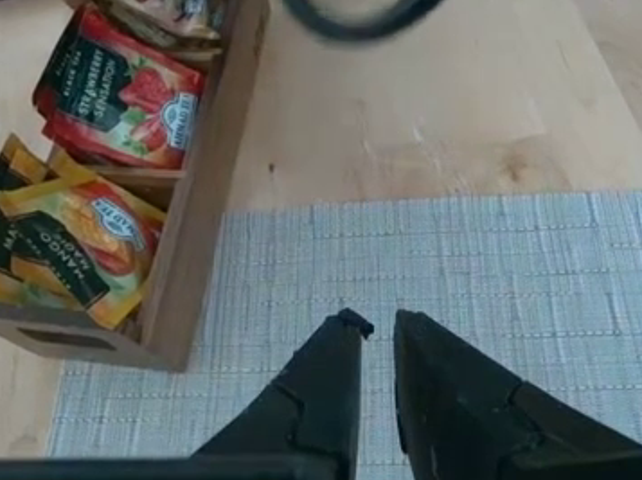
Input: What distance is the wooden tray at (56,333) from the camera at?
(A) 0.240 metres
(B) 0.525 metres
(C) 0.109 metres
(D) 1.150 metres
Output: (A) 0.240 metres
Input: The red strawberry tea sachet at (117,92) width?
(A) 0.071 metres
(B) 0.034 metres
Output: (A) 0.071 metres
